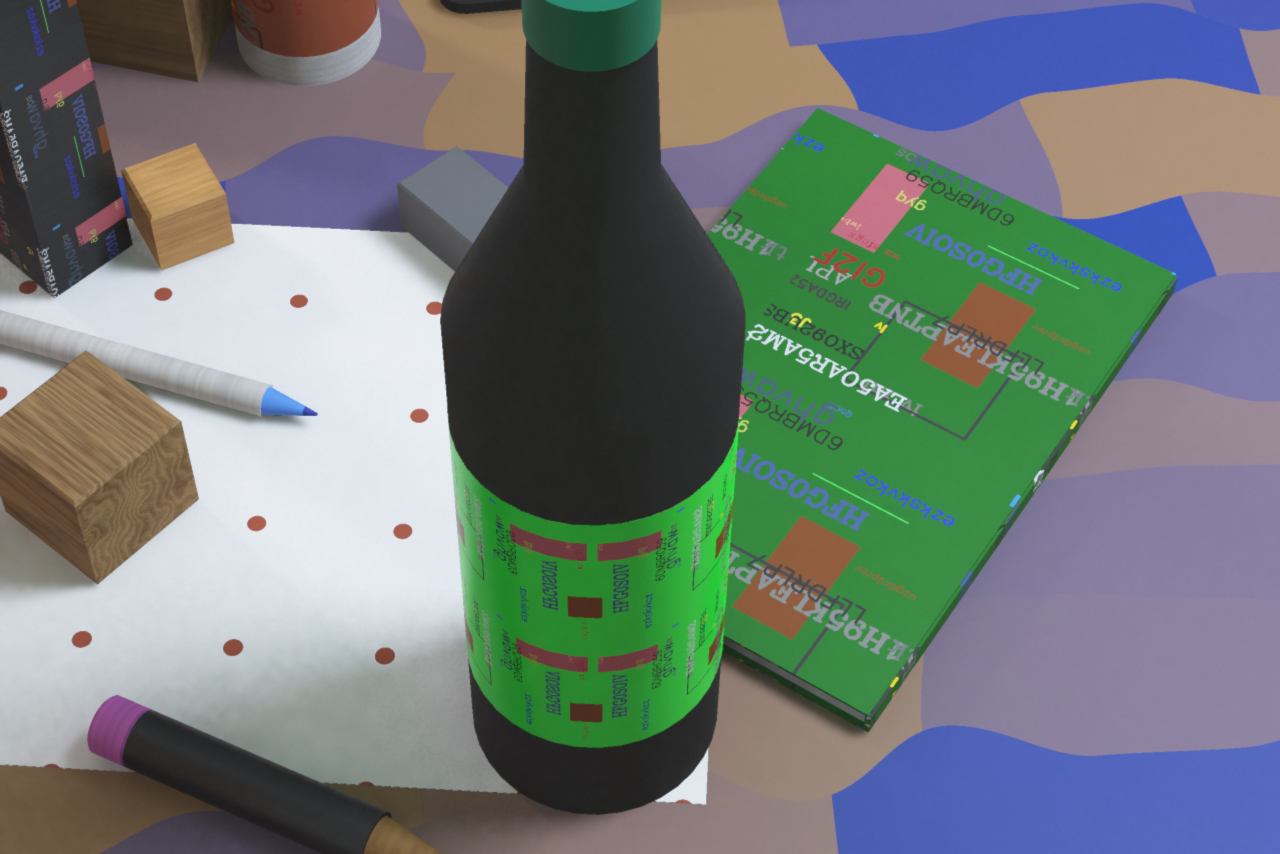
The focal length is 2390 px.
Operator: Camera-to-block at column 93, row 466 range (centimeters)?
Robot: Estimated at 74.0 cm.
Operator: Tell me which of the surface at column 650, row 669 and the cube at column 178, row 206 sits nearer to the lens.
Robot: The surface at column 650, row 669.
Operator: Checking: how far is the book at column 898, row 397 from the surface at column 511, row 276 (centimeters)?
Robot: I get 27.4 cm.
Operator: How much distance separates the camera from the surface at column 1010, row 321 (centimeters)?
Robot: Maybe 82.7 cm.
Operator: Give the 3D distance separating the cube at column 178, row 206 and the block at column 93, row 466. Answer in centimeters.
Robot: Just about 12.6 cm.
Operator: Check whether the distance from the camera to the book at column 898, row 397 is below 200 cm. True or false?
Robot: true
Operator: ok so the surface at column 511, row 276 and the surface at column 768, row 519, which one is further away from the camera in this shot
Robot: That's the surface at column 768, row 519.
